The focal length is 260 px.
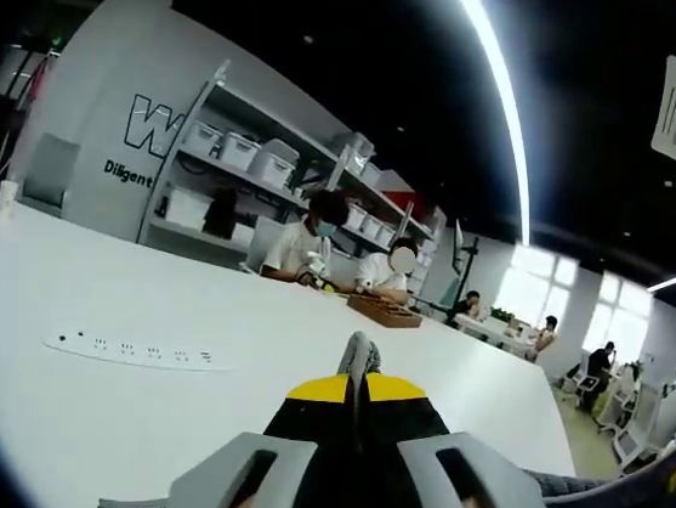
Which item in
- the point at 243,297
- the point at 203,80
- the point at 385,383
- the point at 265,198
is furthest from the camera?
the point at 265,198

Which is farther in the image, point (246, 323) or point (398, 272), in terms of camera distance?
point (398, 272)

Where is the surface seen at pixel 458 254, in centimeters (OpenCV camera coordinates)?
(91.3, 0.1, 180.9)

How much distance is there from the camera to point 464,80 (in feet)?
5.779

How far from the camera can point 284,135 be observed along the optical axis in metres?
2.221

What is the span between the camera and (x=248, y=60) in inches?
80.11

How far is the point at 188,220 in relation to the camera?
184.3 cm

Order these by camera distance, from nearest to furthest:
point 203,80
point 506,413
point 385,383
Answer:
1. point 385,383
2. point 506,413
3. point 203,80

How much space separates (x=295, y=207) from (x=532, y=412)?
272.2 centimetres

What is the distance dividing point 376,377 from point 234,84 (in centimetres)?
286.7

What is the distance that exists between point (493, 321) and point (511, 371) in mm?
2261

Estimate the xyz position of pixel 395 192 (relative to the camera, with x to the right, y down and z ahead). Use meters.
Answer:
(0.988, -1.076, 4.331)

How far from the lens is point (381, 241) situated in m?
3.387

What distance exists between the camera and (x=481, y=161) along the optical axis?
2.901 m

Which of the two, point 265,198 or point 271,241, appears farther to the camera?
point 265,198

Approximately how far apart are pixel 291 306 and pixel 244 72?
2573mm

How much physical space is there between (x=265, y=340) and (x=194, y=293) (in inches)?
8.85

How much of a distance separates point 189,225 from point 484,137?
124.88 inches

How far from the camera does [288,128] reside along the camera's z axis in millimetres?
2024

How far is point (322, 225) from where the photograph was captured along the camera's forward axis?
1517 millimetres

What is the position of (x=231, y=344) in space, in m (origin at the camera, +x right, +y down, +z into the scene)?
(-0.191, 0.158, 0.409)

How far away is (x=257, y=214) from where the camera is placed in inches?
107.83

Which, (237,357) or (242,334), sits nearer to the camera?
(237,357)
